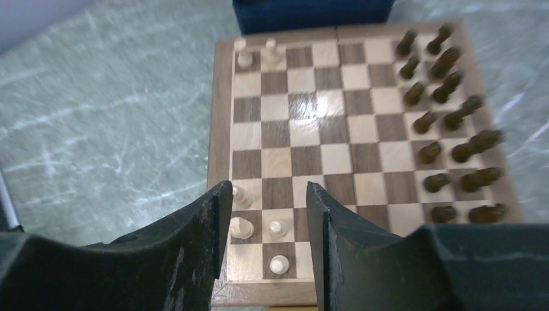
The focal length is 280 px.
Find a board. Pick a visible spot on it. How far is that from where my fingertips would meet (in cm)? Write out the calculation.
Where the fingertips would meet: at (268, 189), depth ≈ 14.9 cm
Board: at (313, 118), depth ≈ 29.2 cm
Forward = object depth − fingertip depth = 29.2 − 14.9 = 14.3 cm
Right of the fingertips ≈ 4.1 cm
Down from the fingertips ≈ -5.6 cm
Total distance = √(forward² + right² + down²) = √(14.3² + 4.1² + (-5.6)²) = 15.9 cm
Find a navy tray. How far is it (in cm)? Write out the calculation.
Location: (263, 15)
Opposite edges: (236, 17), (388, 17)
Size in the image = 388 − 236 = 152 px
Actual size ≈ 17.4 cm
Depth = focal length × actual size ÷ size in the image = 280 × 17.4 ÷ 152 = 32.1 cm
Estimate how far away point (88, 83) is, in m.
0.36
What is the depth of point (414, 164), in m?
0.27
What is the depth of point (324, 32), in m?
0.33
